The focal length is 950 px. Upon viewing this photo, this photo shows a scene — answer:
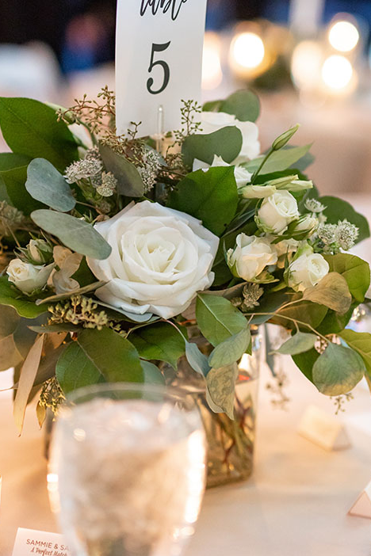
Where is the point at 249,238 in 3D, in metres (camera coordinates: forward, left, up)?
(0.91, -0.06, 0.04)

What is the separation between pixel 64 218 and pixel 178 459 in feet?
1.01

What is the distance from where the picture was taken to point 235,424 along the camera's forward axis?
1.01m

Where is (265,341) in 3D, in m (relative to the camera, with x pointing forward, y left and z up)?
(1.05, -0.09, -0.07)

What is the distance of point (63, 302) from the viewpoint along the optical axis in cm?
88

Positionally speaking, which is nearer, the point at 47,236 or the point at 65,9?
the point at 47,236

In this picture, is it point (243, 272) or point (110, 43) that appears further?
point (110, 43)

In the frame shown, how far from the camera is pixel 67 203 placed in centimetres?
89

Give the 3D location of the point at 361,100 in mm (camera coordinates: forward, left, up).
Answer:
(4229, -781, 788)

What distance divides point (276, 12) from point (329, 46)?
2.65m

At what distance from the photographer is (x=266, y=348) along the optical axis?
40.9 inches

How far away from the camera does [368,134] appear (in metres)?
3.43

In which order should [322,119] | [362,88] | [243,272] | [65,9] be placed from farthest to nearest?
[65,9] > [362,88] > [322,119] > [243,272]

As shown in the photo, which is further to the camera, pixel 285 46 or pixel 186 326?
pixel 285 46

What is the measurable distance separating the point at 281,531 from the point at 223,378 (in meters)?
0.18

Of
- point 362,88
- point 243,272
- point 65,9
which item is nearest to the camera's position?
point 243,272

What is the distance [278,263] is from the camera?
92 centimetres

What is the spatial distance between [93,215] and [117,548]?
422 millimetres

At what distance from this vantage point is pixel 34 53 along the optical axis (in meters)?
5.04

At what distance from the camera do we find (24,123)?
960 millimetres

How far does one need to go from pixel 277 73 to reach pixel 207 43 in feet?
1.60

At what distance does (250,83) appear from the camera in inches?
160
